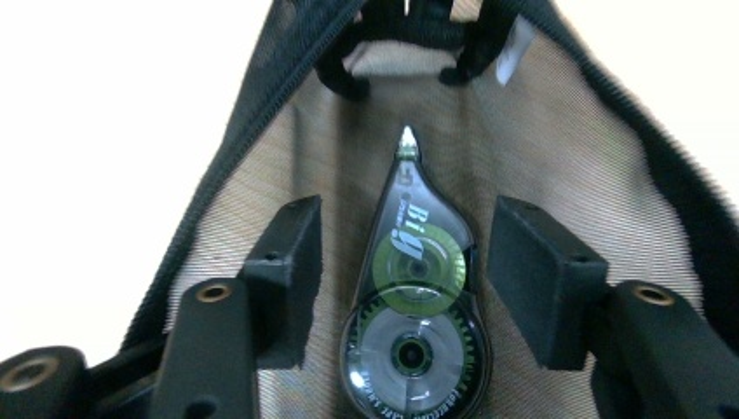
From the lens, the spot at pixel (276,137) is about one hundred fifty-four millimetres away.
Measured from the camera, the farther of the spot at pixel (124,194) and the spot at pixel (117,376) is the spot at pixel (124,194).
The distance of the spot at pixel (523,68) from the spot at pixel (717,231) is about eighty-eight millimetres.
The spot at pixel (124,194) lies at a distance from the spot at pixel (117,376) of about one hundred fourteen millimetres.
